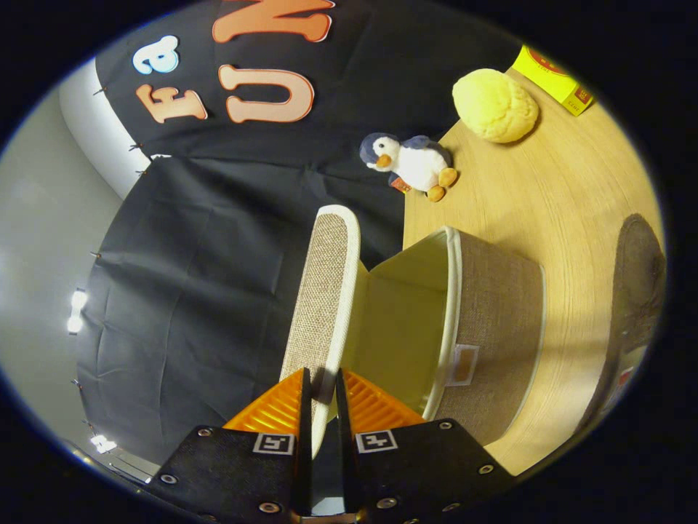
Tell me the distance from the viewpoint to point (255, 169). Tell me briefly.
96.2cm or so.

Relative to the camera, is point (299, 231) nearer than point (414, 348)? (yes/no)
No.

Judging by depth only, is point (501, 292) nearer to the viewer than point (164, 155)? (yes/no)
Yes.

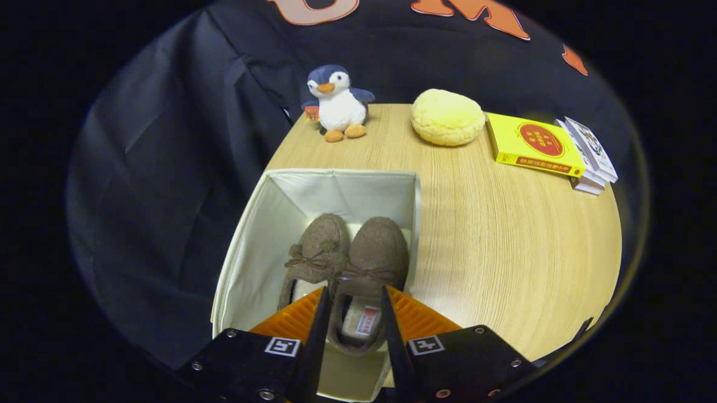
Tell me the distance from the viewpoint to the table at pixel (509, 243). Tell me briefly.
27.7cm or so.

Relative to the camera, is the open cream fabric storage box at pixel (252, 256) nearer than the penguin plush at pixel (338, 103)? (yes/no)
Yes.

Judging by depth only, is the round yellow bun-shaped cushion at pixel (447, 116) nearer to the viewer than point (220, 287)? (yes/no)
No.

